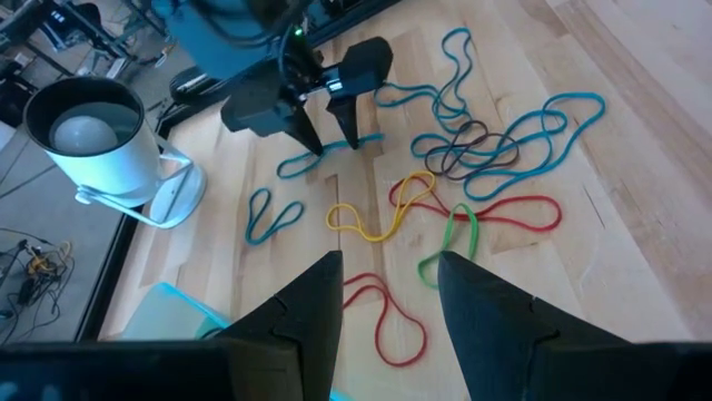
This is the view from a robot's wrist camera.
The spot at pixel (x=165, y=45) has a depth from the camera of 151 inches.
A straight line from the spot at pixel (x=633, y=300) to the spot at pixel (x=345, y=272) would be 8 inches long.
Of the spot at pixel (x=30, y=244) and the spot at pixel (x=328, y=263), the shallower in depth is the spot at pixel (x=328, y=263).
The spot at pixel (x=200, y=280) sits 16 inches from the camera.
